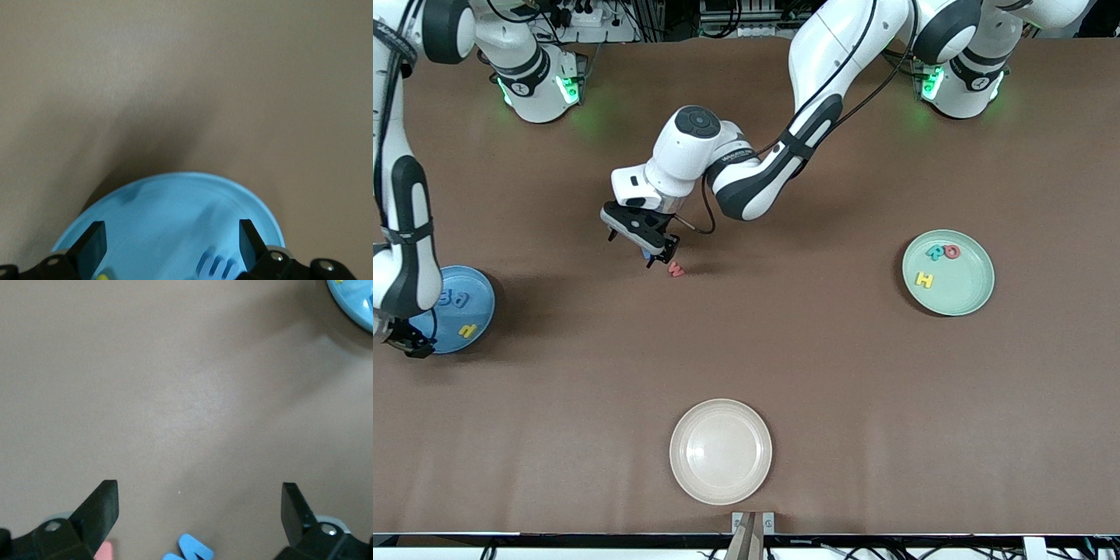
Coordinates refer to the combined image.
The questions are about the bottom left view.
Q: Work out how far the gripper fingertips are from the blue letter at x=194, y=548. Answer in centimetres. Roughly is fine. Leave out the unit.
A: 10
